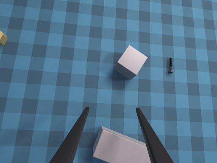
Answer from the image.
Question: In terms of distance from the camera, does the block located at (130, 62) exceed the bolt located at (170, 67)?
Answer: nope

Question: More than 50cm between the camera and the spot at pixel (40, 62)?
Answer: nope

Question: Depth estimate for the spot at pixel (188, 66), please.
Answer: The camera is separated from the spot at pixel (188, 66) by 27.2cm.

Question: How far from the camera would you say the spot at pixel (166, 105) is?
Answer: The camera sees the spot at pixel (166, 105) at a depth of 25.0cm.

